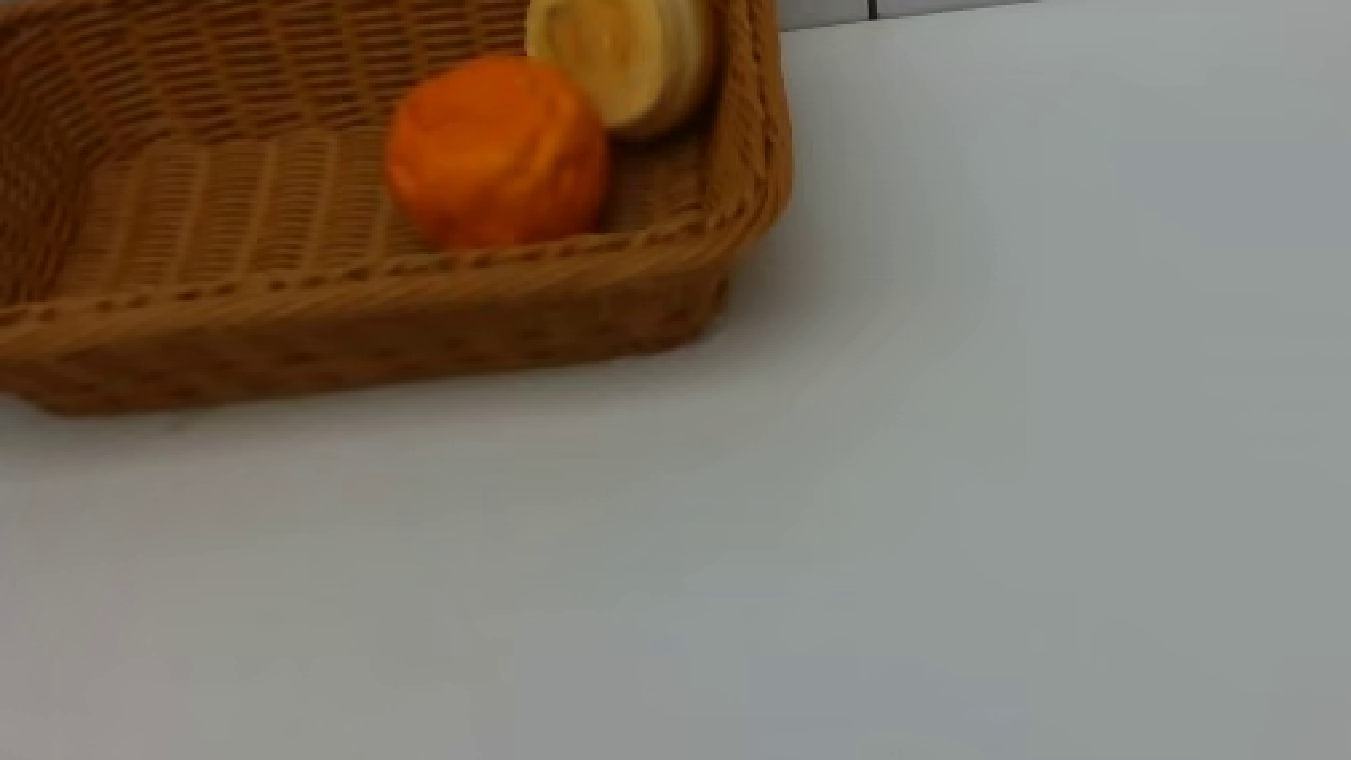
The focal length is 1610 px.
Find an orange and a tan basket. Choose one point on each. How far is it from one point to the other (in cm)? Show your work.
Orange: pixel (496, 145), depth: about 52.8 cm
Tan basket: pixel (204, 242), depth: about 59.1 cm
Gap in the image plane: about 12.1 cm
Depth gap = 59.1 - 52.8 = 6.3 cm
Straight-line distance = sqrt(gap in the image plane^2 + depth gap^2) = sqrt(12.1^2 + 6.3^2) = 13.6 cm
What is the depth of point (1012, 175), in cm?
60.5
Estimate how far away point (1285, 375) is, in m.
0.519
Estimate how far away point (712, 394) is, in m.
0.534
